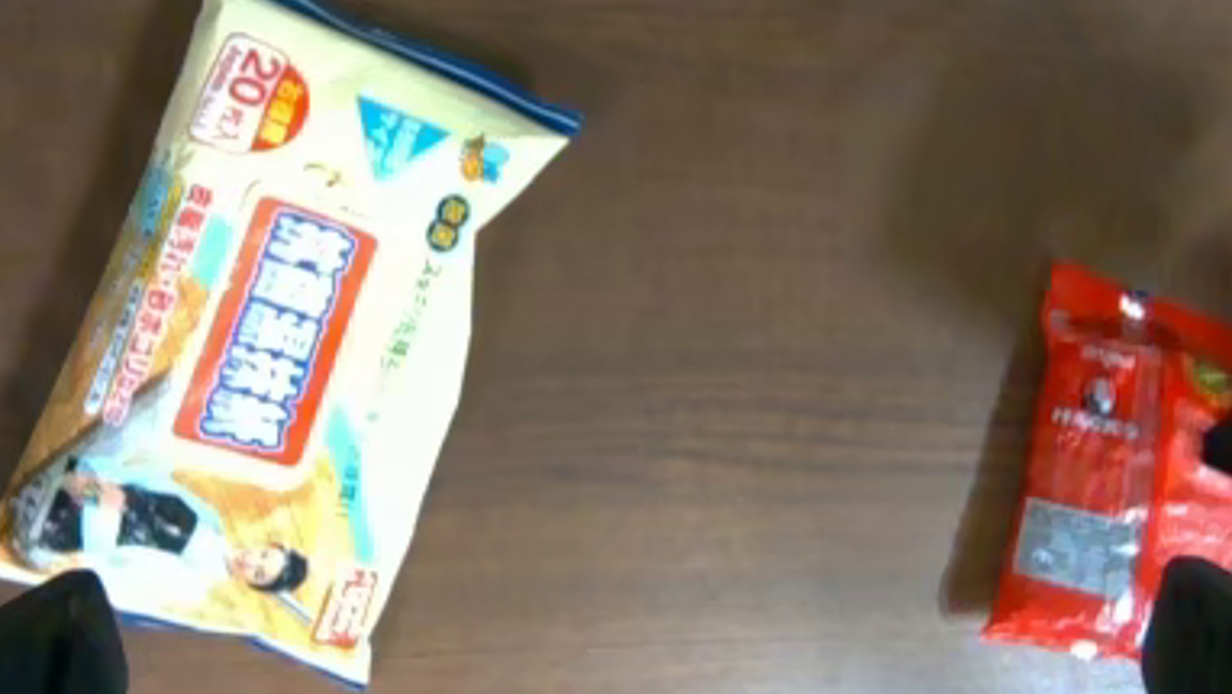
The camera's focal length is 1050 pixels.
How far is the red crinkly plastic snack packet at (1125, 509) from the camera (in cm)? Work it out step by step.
Real size ≈ 15.3 cm
Edges: (1099, 652), (1164, 300)
Size in pixels = sqrt((1164 - 1099)^2 + (652 - 300)^2) = 358 px
Depth = focal length * real size / size in pixels = 1050 * 15.3 / 358 = 44.9 cm
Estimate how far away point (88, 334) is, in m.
0.350
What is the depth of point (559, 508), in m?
0.402
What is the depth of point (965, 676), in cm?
44.3
